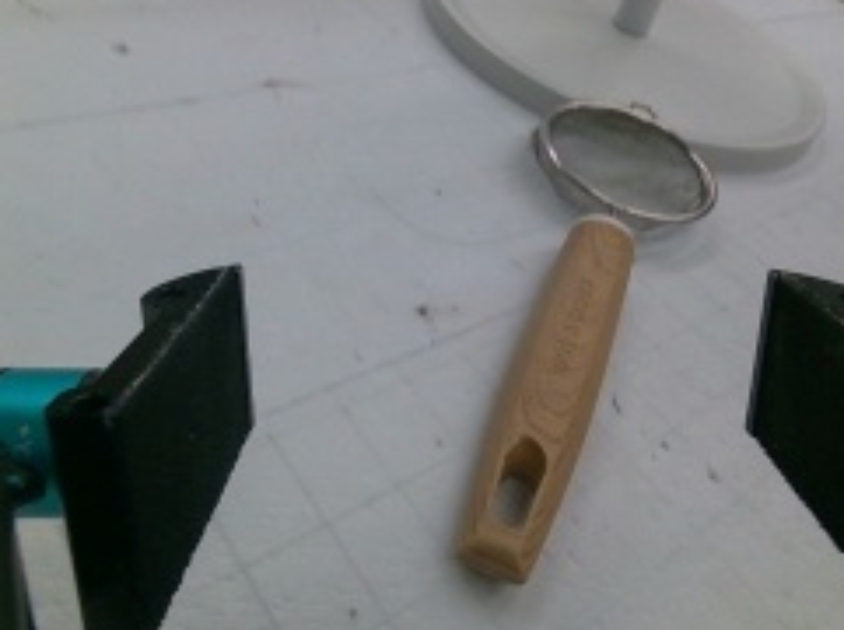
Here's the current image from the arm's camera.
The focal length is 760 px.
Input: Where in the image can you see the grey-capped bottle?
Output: No grey-capped bottle in view
